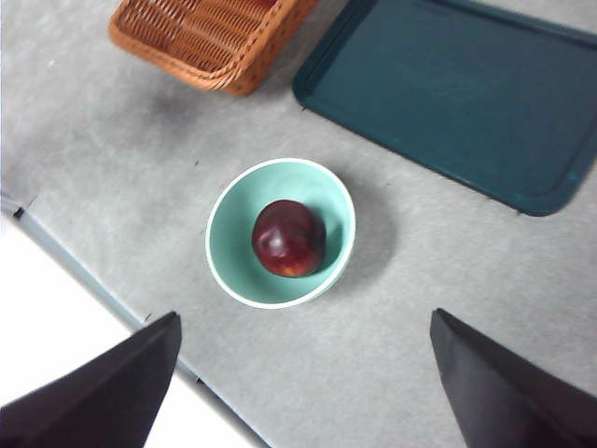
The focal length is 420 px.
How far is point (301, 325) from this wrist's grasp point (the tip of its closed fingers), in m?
0.230

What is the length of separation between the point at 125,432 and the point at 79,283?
1.268 ft

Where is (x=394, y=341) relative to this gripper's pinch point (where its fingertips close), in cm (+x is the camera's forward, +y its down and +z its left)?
(19.7, 6.0, -6.6)

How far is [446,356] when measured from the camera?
11.0 centimetres

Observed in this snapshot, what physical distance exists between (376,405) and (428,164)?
0.194 meters

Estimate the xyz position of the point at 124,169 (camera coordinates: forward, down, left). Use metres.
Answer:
(0.461, -0.058, 0.198)

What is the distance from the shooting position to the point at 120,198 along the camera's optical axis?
0.449 meters

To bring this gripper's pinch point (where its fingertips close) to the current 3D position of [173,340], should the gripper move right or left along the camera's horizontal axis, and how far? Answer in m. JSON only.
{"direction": "left", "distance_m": 0.038}

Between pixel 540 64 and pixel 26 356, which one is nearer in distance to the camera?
pixel 540 64

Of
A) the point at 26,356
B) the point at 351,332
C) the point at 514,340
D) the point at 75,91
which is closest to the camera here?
the point at 514,340

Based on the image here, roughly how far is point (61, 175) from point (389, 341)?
1.340 feet

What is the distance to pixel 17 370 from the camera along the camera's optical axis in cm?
41.5

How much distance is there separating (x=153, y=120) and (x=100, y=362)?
16.77 inches

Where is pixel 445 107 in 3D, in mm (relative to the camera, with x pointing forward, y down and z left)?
(366, -100, -121)

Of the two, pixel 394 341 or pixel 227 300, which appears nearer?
pixel 394 341

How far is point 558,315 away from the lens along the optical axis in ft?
0.962

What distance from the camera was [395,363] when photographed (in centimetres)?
31.5

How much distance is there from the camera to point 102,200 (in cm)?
45.6

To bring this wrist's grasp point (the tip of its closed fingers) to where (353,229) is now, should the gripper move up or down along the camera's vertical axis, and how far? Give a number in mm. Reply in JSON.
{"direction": "up", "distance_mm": 25}

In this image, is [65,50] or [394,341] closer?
[394,341]

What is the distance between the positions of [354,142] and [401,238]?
0.336 ft

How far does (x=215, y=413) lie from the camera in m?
0.342

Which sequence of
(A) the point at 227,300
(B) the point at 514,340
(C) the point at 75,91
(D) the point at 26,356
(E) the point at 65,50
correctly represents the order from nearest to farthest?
1. (B) the point at 514,340
2. (A) the point at 227,300
3. (D) the point at 26,356
4. (C) the point at 75,91
5. (E) the point at 65,50

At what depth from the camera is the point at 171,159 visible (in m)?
0.446

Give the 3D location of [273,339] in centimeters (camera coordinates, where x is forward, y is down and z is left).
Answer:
(35.0, 9.7, 2.7)

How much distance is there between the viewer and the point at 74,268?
0.438 meters

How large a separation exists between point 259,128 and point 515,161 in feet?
0.771
